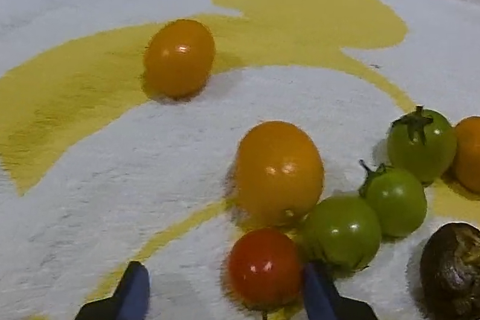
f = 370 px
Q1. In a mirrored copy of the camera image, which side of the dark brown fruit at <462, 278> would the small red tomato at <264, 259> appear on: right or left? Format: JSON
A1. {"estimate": "right"}

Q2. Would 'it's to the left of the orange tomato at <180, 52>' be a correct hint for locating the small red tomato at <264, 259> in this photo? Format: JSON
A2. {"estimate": "no"}

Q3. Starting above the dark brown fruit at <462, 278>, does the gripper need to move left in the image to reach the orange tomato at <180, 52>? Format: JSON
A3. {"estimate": "yes"}

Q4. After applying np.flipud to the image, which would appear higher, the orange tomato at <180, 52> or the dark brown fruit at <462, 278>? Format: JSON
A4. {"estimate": "the dark brown fruit"}

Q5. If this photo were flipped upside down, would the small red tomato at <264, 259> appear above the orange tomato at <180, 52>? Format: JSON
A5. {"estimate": "yes"}

